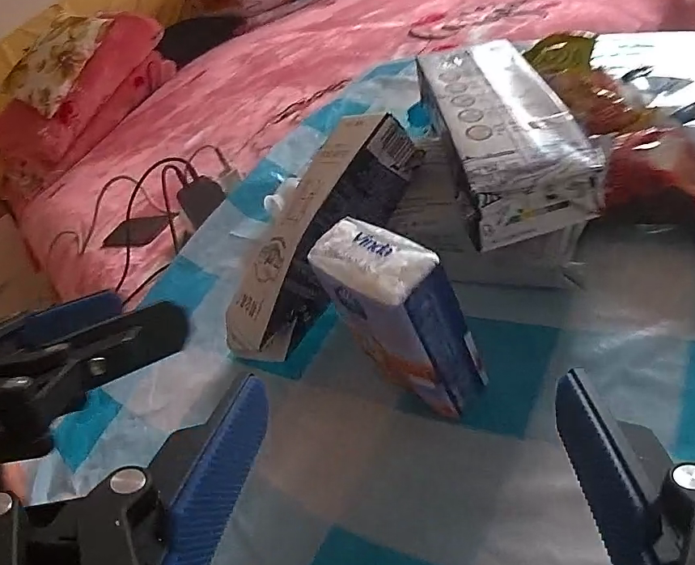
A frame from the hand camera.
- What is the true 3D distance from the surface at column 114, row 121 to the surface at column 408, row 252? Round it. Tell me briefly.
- Approximately 6 feet.
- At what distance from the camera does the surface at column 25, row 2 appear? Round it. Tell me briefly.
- Approximately 5 feet.
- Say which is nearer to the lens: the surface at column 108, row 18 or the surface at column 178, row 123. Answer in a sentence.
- The surface at column 178, row 123 is closest.
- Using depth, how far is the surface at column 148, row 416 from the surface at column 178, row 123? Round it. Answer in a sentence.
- They're about 4 feet apart.
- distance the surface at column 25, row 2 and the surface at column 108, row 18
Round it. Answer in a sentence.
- It's about 2 feet.
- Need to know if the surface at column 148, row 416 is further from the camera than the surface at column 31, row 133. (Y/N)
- N
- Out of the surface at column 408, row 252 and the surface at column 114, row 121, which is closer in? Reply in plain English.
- The surface at column 408, row 252, by the look of it.
